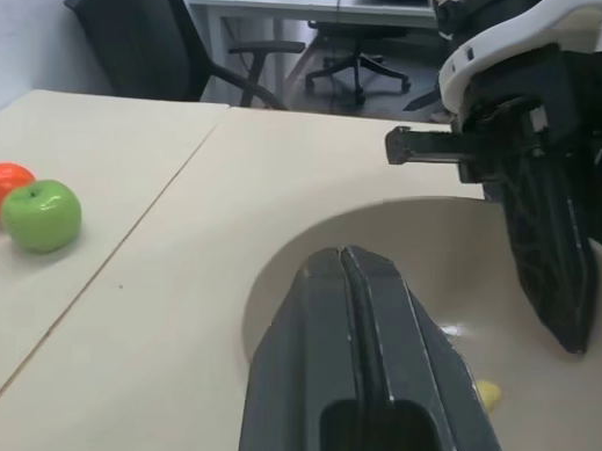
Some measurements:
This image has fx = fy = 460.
Q1. Need depth of the spot at pixel column 40, row 271 from the camera.
Options: 29.1 cm | 14.0 cm | 42.0 cm | 20.2 cm
A1. 42.0 cm

Q2. For my depth test, please say which of the spot at pixel column 548, row 57 and the spot at pixel column 67, row 242 is the farther object.
Options: the spot at pixel column 67, row 242 | the spot at pixel column 548, row 57
A2. the spot at pixel column 67, row 242

Q3. What's the z-distance of the spot at pixel column 69, row 64 from the camera?
Options: 138.5 cm | 53.6 cm | 86.2 cm
A3. 86.2 cm

